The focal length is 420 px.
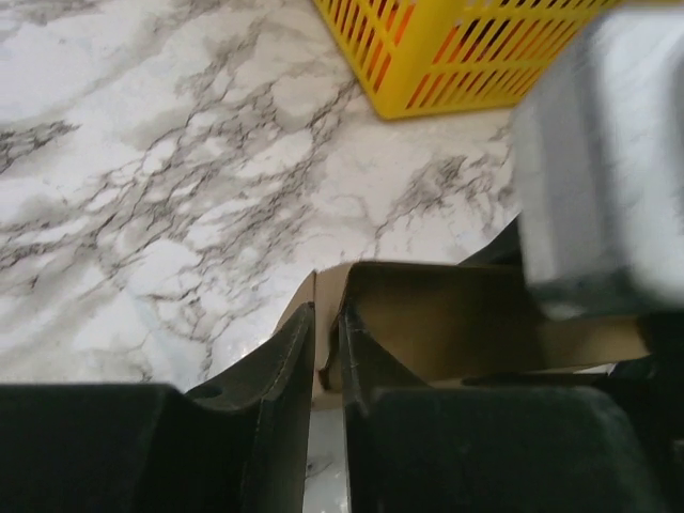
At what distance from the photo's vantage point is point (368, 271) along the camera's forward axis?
0.515ft

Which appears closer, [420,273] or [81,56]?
[420,273]

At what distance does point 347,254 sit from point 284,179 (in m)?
0.074

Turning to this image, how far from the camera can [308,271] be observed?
0.925 ft

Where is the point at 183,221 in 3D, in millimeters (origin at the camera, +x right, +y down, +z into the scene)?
(-105, -26, 271)

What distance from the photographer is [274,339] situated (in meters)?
0.107

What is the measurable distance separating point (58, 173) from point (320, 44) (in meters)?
0.253

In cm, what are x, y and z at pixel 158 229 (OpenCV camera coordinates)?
(-11.8, -2.0, 26.4)

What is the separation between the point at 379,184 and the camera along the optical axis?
33.6 cm

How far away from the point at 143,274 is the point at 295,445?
18.8 centimetres

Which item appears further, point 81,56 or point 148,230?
point 81,56

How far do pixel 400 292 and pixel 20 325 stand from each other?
7.88 inches

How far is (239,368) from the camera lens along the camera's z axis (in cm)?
8.9

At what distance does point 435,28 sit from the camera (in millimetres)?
274

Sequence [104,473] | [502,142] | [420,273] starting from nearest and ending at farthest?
1. [104,473]
2. [420,273]
3. [502,142]

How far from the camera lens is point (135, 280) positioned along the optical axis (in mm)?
245

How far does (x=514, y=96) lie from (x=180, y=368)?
387 millimetres

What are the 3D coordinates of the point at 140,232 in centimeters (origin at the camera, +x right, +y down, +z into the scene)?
(-12.7, -1.8, 25.9)

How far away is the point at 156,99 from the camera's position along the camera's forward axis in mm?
308

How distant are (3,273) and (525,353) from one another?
0.273 meters

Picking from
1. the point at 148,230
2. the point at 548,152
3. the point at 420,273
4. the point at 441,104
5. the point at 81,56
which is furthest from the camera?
the point at 441,104

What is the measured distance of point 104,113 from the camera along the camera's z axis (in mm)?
289
